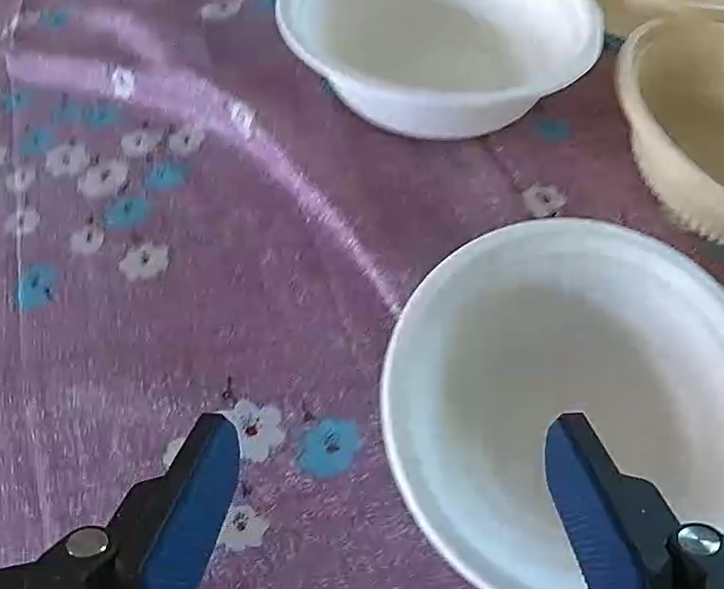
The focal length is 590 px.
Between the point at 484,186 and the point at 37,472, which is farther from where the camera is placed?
the point at 484,186

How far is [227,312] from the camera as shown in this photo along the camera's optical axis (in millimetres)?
226

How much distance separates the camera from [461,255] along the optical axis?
183 millimetres

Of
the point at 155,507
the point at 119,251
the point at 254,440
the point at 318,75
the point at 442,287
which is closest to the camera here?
the point at 155,507

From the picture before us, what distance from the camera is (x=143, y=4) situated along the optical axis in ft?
1.09

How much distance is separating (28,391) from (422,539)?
16.2cm

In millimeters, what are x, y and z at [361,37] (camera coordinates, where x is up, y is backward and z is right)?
(135, -289, -2)

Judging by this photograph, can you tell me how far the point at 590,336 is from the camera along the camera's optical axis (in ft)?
0.67

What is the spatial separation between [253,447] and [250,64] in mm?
201

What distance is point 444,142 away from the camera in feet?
0.88

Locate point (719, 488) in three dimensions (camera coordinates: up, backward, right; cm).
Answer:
(-6.5, -15.9, 11.6)

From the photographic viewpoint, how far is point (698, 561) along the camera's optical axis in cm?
6.6

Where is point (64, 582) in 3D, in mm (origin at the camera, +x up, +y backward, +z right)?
(-40, -67, -42)

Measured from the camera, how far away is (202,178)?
26.0 centimetres

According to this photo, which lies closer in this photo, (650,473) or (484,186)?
(650,473)

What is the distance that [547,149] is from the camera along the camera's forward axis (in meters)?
0.27

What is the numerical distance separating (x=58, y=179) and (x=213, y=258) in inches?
4.07

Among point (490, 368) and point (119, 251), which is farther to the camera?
point (119, 251)

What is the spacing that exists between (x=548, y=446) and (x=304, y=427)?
10.9 cm

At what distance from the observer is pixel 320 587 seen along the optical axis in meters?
0.17

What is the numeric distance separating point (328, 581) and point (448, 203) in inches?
6.28

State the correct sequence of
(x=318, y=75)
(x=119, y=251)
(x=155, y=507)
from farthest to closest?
(x=318, y=75) → (x=119, y=251) → (x=155, y=507)

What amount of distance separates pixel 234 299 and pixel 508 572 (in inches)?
5.78
